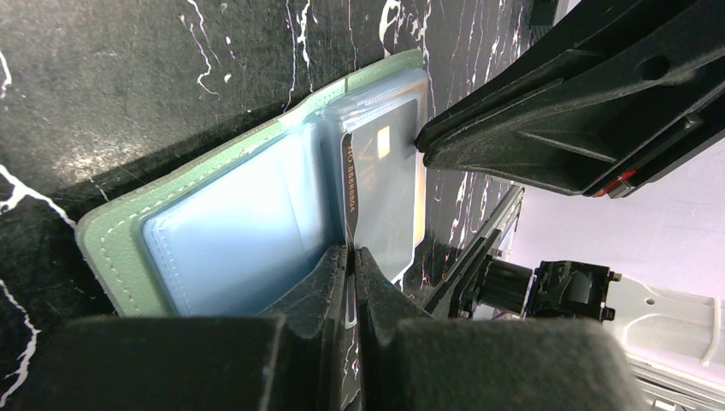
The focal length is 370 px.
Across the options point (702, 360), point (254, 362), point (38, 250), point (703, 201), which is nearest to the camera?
point (254, 362)

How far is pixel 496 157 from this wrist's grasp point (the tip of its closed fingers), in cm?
7.5

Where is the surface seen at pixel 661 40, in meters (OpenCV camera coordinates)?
(0.101, -0.056, 0.121)

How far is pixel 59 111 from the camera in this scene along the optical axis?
6.8 centimetres

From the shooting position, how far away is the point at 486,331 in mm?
33

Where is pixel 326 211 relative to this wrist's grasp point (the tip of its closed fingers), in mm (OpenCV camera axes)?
(-8, -17, -20)

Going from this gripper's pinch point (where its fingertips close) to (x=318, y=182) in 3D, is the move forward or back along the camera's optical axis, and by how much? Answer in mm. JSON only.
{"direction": "back", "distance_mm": 26}

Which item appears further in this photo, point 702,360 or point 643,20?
point 702,360

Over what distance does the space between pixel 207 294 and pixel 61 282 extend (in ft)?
0.098

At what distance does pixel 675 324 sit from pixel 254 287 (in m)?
0.431

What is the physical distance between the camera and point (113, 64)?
0.241ft

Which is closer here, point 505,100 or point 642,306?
point 505,100

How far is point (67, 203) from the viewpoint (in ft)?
0.237

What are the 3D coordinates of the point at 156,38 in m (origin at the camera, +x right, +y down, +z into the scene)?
(-0.043, -0.037, 0.080)

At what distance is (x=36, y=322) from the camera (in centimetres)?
7.2

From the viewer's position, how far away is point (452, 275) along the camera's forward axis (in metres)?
0.372

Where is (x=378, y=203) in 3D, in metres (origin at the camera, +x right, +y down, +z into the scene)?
(0.009, -0.002, 0.145)

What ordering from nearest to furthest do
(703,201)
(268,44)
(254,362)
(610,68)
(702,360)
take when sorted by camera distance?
1. (254,362)
2. (268,44)
3. (610,68)
4. (702,360)
5. (703,201)

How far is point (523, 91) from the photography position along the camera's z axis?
0.144 metres

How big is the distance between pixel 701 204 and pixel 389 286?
701 millimetres

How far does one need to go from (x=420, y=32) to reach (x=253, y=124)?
121 millimetres

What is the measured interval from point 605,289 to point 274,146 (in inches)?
16.72

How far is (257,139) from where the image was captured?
0.101 metres

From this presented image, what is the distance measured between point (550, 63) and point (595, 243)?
655 millimetres

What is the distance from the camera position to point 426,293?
0.308 meters

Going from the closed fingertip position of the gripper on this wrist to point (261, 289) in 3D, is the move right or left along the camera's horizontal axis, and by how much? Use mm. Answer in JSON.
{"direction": "left", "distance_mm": 26}

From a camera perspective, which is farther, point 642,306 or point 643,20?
point 642,306
